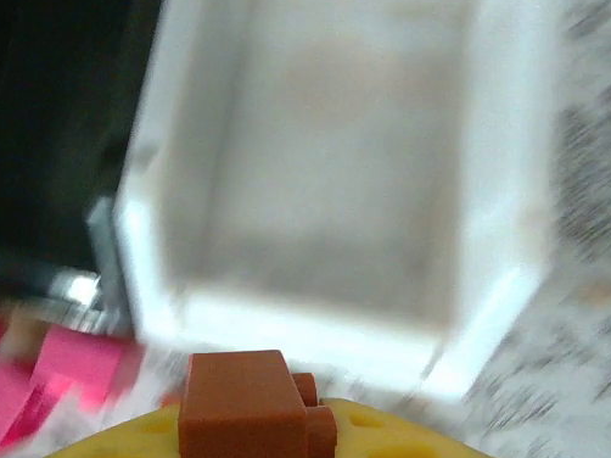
- The pink brick at (7, 411) is where the brown lego at (256, 450) needs to go. Does it have to move closer to the camera or farther from the camera? Return JSON.
- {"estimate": "farther"}
- Is the gripper positioned left of the white container at (335, 202)? Return JSON.
- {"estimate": true}
- The brown lego at (256, 450) stays put; if you carried the pink brick at (7, 411) there, would you move it right or left across the image? Return JSON.
- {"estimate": "right"}
- To reach the white container at (335, 202) in this image, which way should the pink brick at (7, 411) go vertically? Return JSON.
- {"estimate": "up"}
- Will the fingertips stop short of the white container at (335, 202) if the gripper is pushed forward 2.5 inches? Return JSON.
- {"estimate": true}
